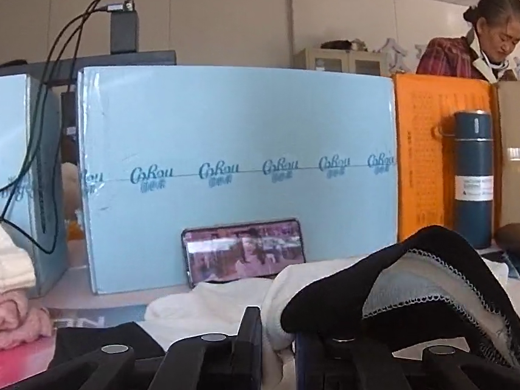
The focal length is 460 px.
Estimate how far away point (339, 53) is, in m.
4.15
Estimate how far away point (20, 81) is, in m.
0.48
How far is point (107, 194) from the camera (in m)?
0.52
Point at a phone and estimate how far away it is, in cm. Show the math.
Pixel: (228, 253)
Endpoints: (185, 258), (302, 244)
Span in the image = sqrt((302 - 185)**2 + (258 - 244)**2) = 118 px
Real span ~ 16.2 cm
Distance from the camera = focal length * real span / span in the image = 460 * 16.2 / 118 = 63.2 cm
